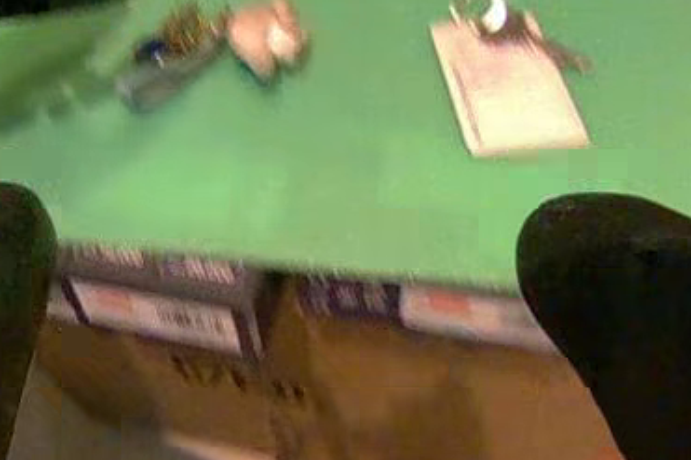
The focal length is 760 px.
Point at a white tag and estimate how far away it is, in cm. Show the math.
Location: (511, 95)
Edge pixels: (452, 103), (557, 70)
Apparent size = √((557 − 452)² + (103 − 70)²) = 110 px
True size ≈ 5.0 cm
Depth = focal length × true size ÷ apparent size = 760 × 5.0 ÷ 110 = 34.5 cm
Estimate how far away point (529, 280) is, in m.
0.099
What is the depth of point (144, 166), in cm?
34.2
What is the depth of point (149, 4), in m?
0.407
